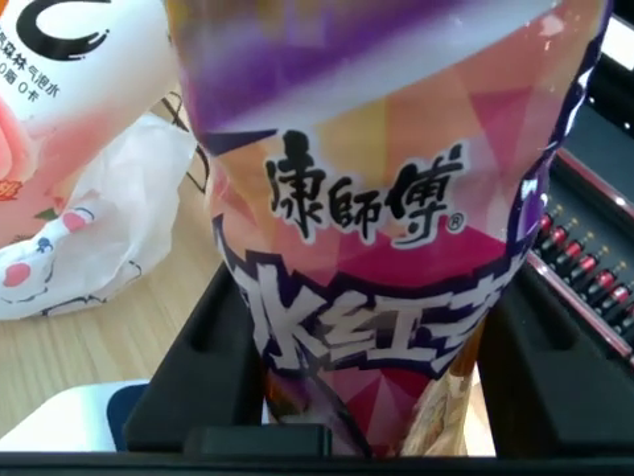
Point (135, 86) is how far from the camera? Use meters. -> 0.185 meters or so.
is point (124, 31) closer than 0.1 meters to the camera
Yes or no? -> No.
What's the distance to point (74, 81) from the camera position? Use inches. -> Its depth is about 6.8 inches.
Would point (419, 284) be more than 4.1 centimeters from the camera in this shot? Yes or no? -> Yes.
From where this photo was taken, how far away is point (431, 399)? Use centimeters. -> Depth: 8.4 centimeters.
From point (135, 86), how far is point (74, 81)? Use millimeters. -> Approximately 22 millimeters.
